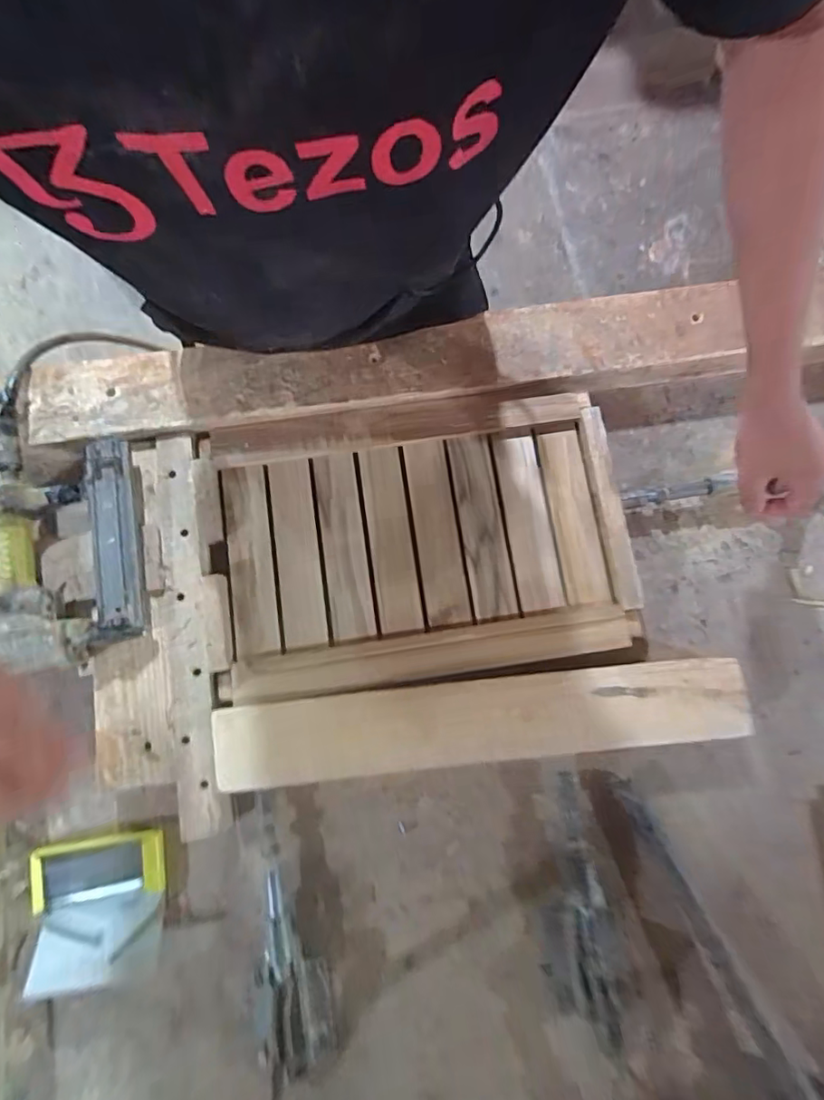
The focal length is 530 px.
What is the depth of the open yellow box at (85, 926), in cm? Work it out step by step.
Endpoints: (94, 836), (94, 991)
True span ~ 15.1 cm
Span in the image = 991 - 836 = 155 px
Depth = focal length * true span / span in the image = 530 * 15.1 / 155 = 51.6 cm
